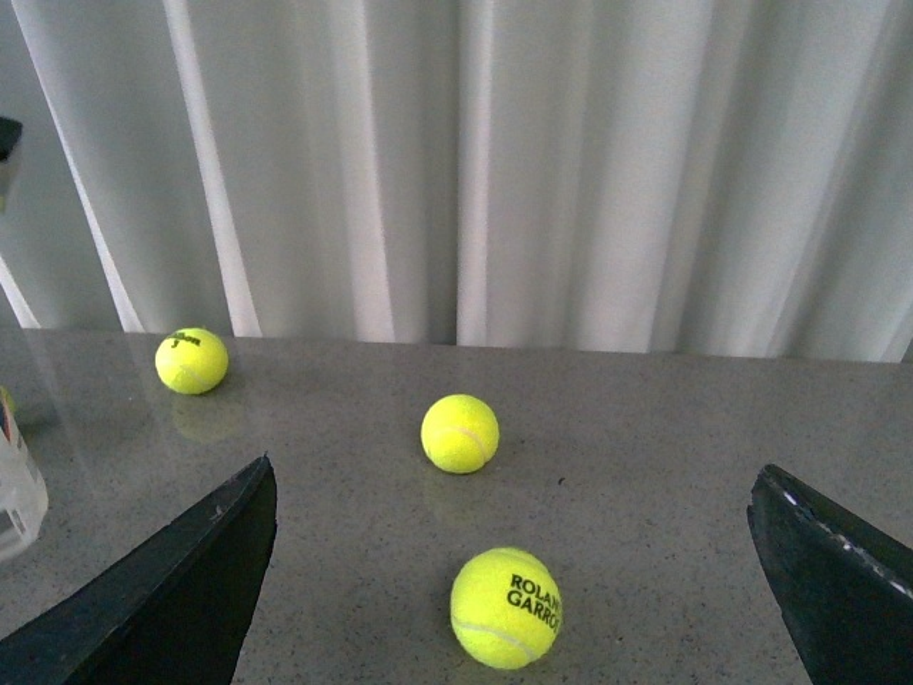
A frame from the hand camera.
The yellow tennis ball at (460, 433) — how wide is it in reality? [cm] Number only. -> 6.6
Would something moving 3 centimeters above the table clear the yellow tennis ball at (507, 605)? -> nope
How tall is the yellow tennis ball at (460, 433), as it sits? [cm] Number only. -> 6.1
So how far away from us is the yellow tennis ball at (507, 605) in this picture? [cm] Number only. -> 32.5
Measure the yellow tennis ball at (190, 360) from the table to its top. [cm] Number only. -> 6.9
